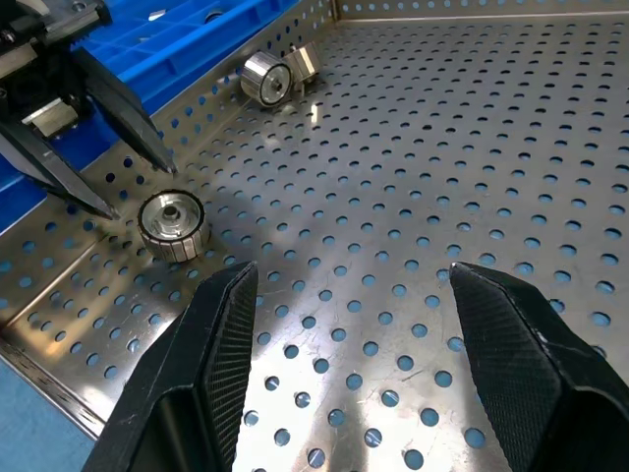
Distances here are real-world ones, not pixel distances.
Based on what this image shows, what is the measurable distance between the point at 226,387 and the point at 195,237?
14.9 cm

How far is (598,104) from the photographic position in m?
0.231

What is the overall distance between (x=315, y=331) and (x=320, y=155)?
0.427 ft

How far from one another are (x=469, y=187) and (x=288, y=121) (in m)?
0.149

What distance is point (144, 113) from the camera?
211 millimetres

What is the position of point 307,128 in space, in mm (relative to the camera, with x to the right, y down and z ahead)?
(-3, -81, 287)

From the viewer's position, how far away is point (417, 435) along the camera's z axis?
137 millimetres

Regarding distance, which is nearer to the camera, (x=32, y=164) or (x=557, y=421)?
(x=557, y=421)

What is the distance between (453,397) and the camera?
0.465 ft

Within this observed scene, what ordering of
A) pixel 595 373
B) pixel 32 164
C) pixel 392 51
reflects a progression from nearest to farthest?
1. pixel 595 373
2. pixel 32 164
3. pixel 392 51

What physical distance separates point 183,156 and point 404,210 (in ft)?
0.568

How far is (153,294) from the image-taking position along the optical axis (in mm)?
210

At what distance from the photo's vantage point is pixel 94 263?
23.6cm

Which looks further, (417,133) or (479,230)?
(417,133)

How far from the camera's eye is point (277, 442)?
5.81 inches

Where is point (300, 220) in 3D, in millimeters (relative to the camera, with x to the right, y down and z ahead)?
(-6, -10, 223)

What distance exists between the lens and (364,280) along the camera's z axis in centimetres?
18.6

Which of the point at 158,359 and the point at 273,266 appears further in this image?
the point at 273,266

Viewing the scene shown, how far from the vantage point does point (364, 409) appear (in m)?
0.147

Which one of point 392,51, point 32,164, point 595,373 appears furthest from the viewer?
point 392,51

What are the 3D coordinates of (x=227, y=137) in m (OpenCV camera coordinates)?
(-0.065, -0.078, 0.302)

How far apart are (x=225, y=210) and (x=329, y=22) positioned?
27.5 cm

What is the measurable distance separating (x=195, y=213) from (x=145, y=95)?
12.5 centimetres
